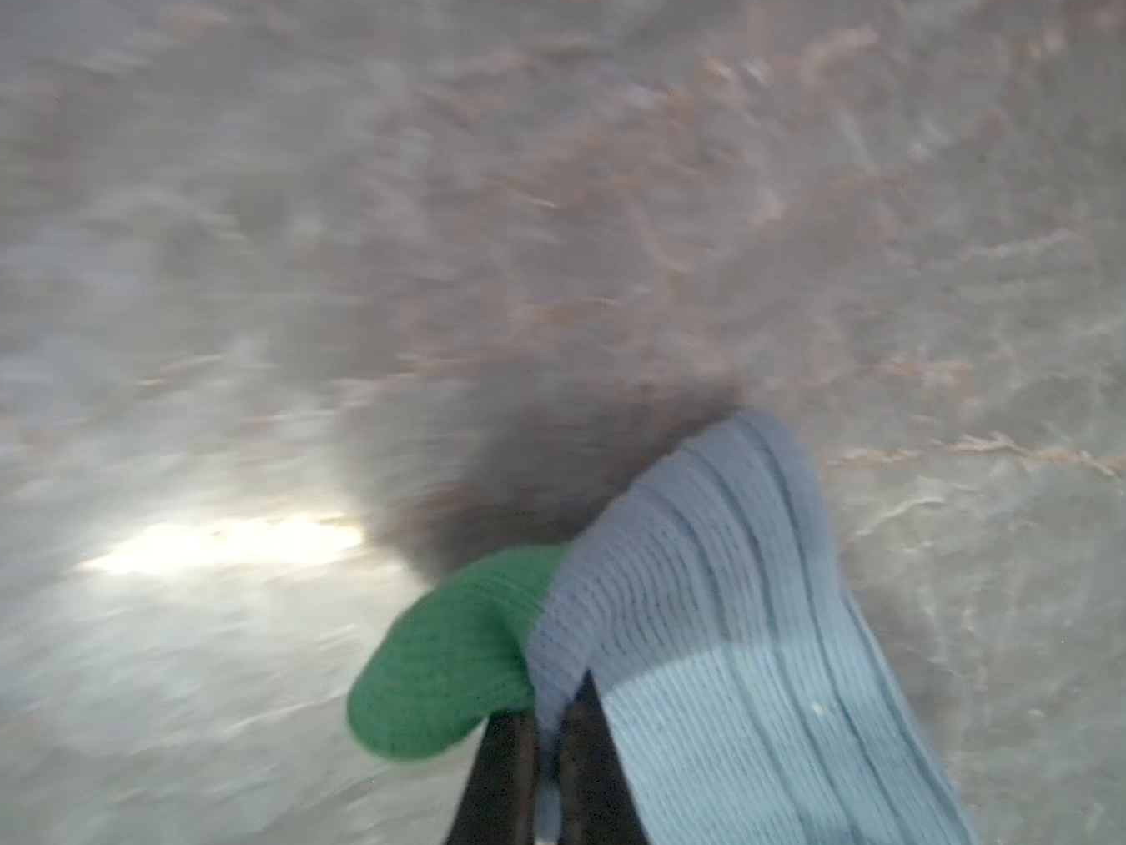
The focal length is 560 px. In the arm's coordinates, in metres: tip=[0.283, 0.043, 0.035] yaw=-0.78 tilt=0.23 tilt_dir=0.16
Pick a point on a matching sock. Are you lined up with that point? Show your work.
Matching sock: at (792, 790)
Spot straight below the gripper: (525, 603)
Gap right in the image ≈ 0.055 m
Gap up in the image ≈ -0.036 m
Image right, in the arm's axes = (cos(yaw), sin(yaw)) = (cos(-0.78), sin(-0.78)) = (0.711, -0.703)
Image up, in the arm's axes = (-sin(yaw), cos(yaw)) = (0.703, 0.711)
Move = gap right × image right + gap up × image up = 0.055 × (0.711, -0.703) + (-0.036) × (0.703, 0.711) = (0.014, -0.064) m
New position = tip + move = (0.283, 0.043) + (0.014, -0.064) = (0.297, -0.021) m
Length of the move = √(0.014² + (-0.064)²) = 0.066 m
Lined up (within 0.02 m)? 0.066 ≥ 0.02, so no
